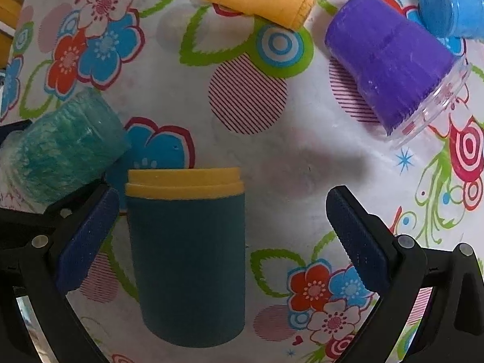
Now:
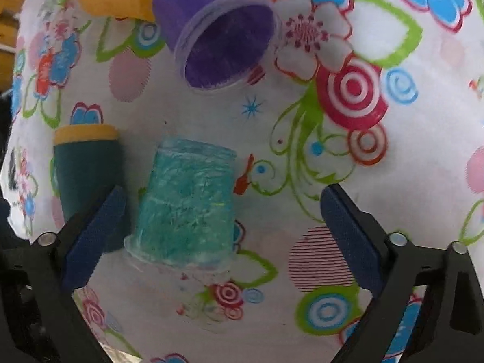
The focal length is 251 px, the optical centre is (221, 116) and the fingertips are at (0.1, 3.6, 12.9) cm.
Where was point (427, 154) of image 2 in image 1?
out of view
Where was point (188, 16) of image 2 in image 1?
[432, 65]
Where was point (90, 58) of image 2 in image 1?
[168, 56]
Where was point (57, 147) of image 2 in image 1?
[148, 202]
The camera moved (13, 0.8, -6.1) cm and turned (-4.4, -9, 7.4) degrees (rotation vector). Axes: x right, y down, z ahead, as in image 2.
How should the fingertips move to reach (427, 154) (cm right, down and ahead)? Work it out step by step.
Match in image 1: out of view, so can't triangulate
Depth by eye ≈ 13.0 cm
Right of the camera ≈ 14.4 cm
Down from the camera ≈ 2.7 cm
Offset = (right, down, depth) - fingertips = (14.4, 2.7, 13.0) - (0.1, 3.6, 12.9) = (14.3, -0.9, 0.1) cm
Between the fingers? no
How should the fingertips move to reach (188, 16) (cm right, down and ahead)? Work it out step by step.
Match in image 1: (432, 65)
Lens distortion: too large to triangulate
Depth by eye ≈ 12.8 cm
Right of the camera ≈ -1.8 cm
Down from the camera ≈ -5.4 cm
Offset = (right, down, depth) - fingertips = (-1.8, -5.4, 12.8) - (0.1, 3.6, 12.9) = (-1.9, -9.0, -0.1) cm
Between the fingers? no
